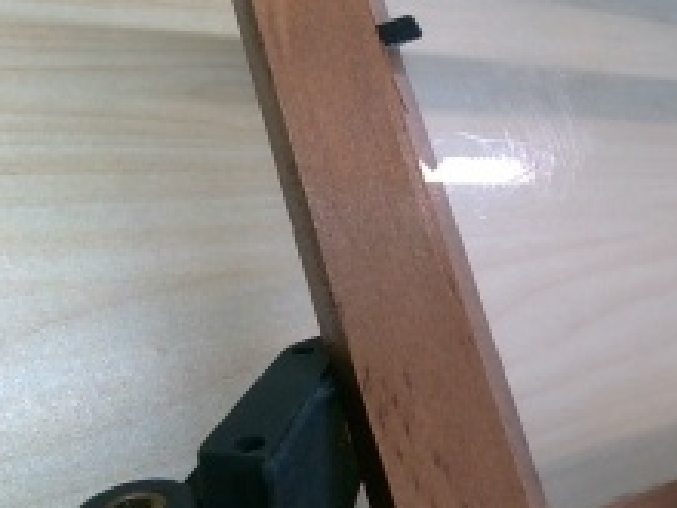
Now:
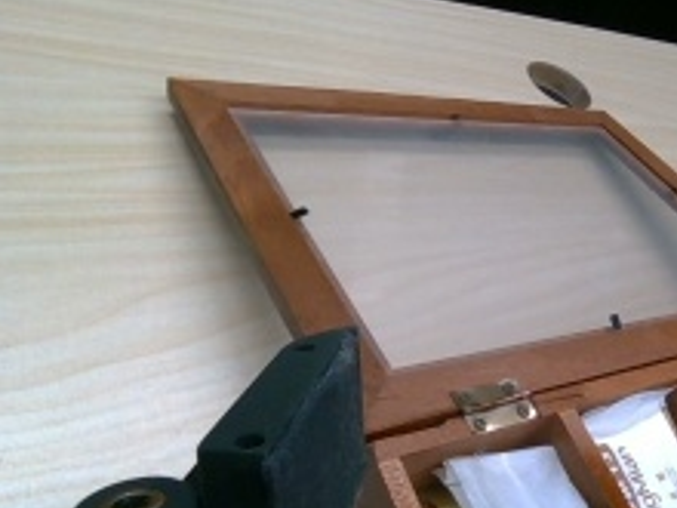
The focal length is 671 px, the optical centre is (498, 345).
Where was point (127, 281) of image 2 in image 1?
[18, 292]
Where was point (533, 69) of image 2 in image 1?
out of view
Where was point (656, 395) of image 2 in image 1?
out of view
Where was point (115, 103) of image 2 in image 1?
out of view
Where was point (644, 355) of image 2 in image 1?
out of view
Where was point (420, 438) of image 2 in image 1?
out of view
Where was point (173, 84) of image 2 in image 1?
out of view
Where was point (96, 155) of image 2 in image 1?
out of view
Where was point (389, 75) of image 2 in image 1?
out of view
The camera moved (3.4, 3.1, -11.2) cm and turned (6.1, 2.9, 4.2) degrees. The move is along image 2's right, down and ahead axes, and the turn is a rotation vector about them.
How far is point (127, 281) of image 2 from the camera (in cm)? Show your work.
Same point in image 1: (18, 292)
Lens distortion: small
With the camera's turn undone = (18, 292) rotated by (-6.1, -2.9, -4.2) degrees = (-35, 401)
Parallax in x = -35 - 127 = -162 px
Pixels from centre = -35 - 498 = -533 px
Depth = (focal length · move right - pixels from centre · move ahead) / parallax = (671 · 3.4 - (-533) · (-11.2)) / (-162) = (2281.4 - 5969.6) / (-162) = -3688.2 / (-162) = 22.8 cm
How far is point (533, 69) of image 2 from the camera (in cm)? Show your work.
Same point in image 1: out of view, so can't triangulate
Depth ≈ 45.5 cm
